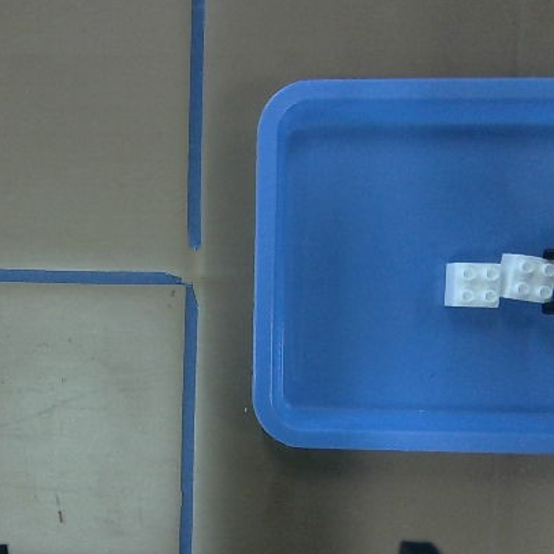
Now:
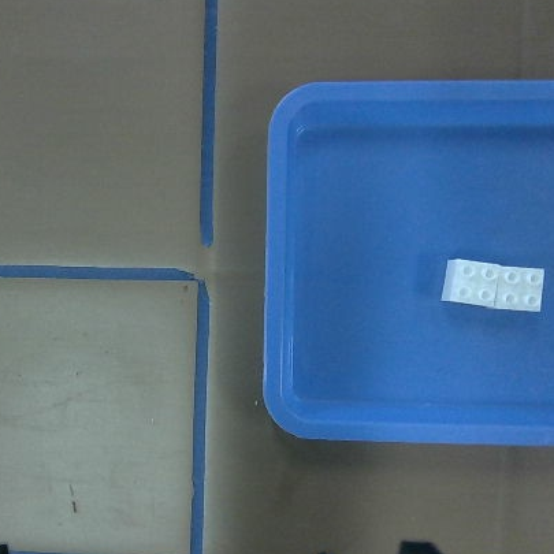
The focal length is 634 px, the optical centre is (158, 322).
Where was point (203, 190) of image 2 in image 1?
[190, 192]
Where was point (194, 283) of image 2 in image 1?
[182, 288]
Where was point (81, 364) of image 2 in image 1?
[66, 371]
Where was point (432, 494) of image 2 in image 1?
[426, 502]
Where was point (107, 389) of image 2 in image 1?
[93, 396]
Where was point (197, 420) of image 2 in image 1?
[186, 428]
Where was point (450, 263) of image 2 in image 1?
[449, 266]
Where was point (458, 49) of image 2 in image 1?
[454, 45]
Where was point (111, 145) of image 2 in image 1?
[95, 145]
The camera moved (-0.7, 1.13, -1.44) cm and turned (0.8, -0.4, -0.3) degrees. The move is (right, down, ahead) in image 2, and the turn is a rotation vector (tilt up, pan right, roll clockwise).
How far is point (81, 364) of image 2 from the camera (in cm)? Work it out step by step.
Same point in image 1: (66, 371)
Lens distortion: small
Without the rotation = (66, 371) rotated by (-0.8, 0.4, 0.3) degrees = (70, 379)
Shift in y = 379 − 364 = 15 px
Pixels from centre = 379 − 322 = 57 px
Depth = (focal length × move down − pixels from centre × move ahead) / shift = (634 × 1.13 − 57 × (-1.44)) / 15 = (716.42 − (-82.08)) / 15 = 798.5 / 15 = 53.2 cm
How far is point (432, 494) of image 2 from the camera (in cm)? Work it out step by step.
Same point in image 1: (426, 502)
Lens distortion: small
Without the rotation = (426, 502) rotated by (-0.8, 0.4, 0.3) degrees = (431, 514)
Shift in y = 514 − 494 = 20 px
Pixels from centre = 514 − 322 = 192 px
Depth = (focal length × move down − pixels from centre × move ahead) / shift = (634 × 1.13 − 192 × (-1.44)) / 20 = (716.42 − (-276.48)) / 20 = 992.9 / 20 = 49.6 cm
